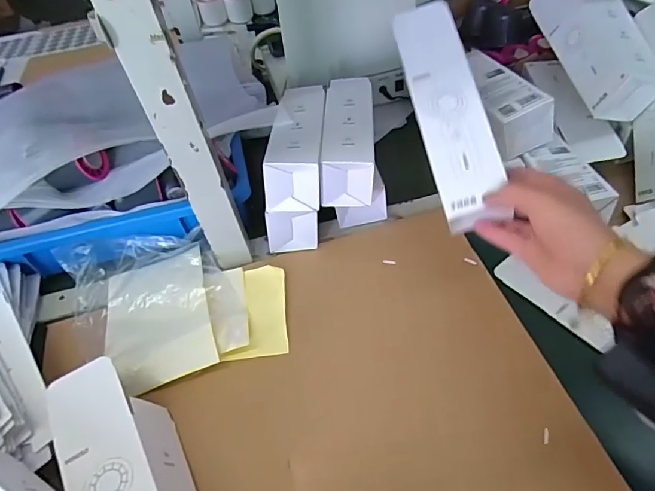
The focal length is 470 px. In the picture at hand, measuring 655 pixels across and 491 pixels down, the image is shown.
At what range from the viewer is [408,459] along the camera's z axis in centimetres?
43.6

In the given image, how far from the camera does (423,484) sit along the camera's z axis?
1.368 ft

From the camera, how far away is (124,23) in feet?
1.18

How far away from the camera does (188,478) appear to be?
423mm

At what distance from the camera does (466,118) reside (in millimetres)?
459

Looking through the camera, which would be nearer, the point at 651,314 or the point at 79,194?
the point at 651,314

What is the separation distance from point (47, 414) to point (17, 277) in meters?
0.22

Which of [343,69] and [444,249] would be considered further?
[343,69]

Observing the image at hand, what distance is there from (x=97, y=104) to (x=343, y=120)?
0.32 metres

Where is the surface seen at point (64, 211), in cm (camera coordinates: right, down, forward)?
(-31.2, -4.1, 57.5)

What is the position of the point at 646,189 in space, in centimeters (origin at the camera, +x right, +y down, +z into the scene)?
(39.5, -6.9, 55.3)

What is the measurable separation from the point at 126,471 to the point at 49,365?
211 mm

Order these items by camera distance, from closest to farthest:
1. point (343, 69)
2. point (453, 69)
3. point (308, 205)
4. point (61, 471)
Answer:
point (61, 471)
point (453, 69)
point (308, 205)
point (343, 69)

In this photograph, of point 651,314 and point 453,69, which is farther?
point 453,69

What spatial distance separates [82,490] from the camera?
38.2 cm

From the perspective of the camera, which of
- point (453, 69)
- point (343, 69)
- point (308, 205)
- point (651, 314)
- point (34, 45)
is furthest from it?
point (34, 45)

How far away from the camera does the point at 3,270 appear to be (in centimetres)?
58.2

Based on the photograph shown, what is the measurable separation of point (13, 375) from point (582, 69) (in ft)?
2.40

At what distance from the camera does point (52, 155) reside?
1.742 ft

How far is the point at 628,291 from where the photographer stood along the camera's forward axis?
31.8 centimetres

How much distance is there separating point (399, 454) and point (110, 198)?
0.43m

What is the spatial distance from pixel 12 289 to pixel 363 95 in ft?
1.58

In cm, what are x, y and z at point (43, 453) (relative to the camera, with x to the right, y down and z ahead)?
(-25.0, 18.4, 42.8)
